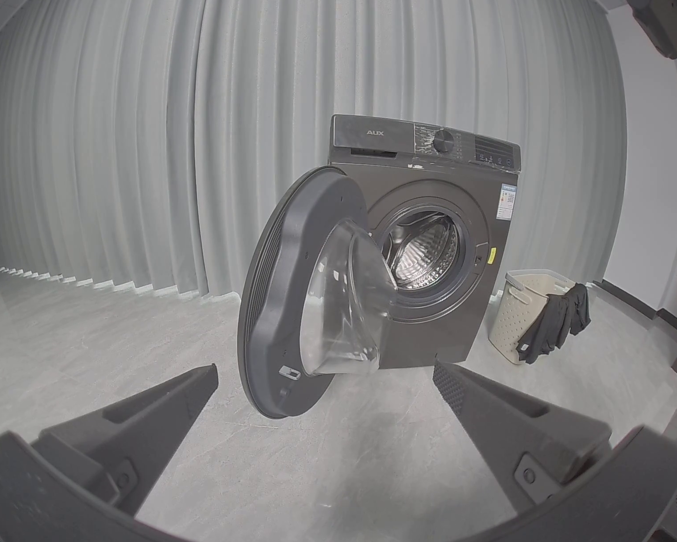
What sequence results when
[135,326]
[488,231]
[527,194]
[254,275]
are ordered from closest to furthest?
[254,275] < [488,231] < [135,326] < [527,194]

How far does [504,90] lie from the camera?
89.4cm

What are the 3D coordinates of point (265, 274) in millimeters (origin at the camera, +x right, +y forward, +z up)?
(-78, 237, -4)

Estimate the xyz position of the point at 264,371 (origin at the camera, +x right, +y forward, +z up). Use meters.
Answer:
(-0.080, 0.238, -0.113)

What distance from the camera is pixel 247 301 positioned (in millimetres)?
223

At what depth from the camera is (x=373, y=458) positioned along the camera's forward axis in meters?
0.54

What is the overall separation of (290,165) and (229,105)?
0.42 metres

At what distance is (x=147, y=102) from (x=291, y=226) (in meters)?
1.33

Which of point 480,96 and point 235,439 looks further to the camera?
point 480,96

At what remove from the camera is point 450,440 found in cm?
58.4

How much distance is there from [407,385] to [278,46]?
153.6cm

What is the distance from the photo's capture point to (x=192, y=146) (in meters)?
0.87

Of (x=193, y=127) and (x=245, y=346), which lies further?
(x=193, y=127)

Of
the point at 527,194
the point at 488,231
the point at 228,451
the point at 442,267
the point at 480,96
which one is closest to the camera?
the point at 228,451

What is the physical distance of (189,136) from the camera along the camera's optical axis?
84.0 centimetres

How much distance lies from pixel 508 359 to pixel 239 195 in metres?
1.47

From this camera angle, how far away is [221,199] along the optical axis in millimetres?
1041

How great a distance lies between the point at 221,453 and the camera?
499 mm

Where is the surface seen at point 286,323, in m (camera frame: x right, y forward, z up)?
(-0.059, 0.254, -0.059)

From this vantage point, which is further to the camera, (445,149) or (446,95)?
(446,95)

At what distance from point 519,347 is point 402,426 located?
583mm

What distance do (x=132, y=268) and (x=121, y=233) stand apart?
224 mm

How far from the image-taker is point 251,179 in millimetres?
1027
